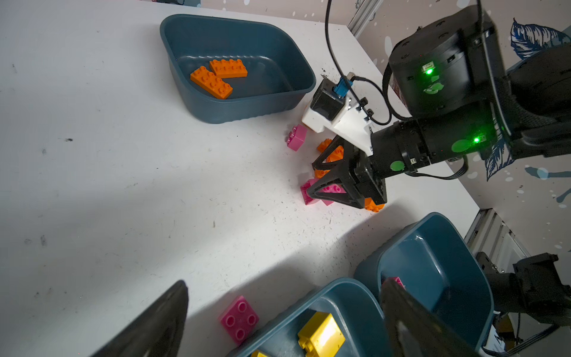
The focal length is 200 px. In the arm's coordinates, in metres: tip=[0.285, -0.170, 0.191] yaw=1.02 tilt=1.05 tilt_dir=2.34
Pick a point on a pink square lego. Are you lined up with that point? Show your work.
Pink square lego: pixel (239, 320)
Going straight down, the gripper lands at: (222, 296)
Offset right in the picture ≈ 0.018 m
Offset up in the picture ≈ -0.022 m
Picture right, in the arm's axes = (cos(yaw), sin(yaw)) = (cos(1.02), sin(1.02)) = (0.523, 0.852)
Picture up, in the arm's axes = (-sin(yaw), cos(yaw)) = (-0.852, 0.523)
Move = offset right · picture right + offset up · picture up = 0.018 · (0.523, 0.852) + (-0.022) · (-0.852, 0.523) = (0.028, 0.004) m
Goal = tip + move = (0.285, -0.170) + (0.028, 0.004) = (0.313, -0.166) m
Length of the move = √(0.028² + 0.004²) = 0.028 m
Lined up (within 0.02 m)? 0.028 ≥ 0.02, so no
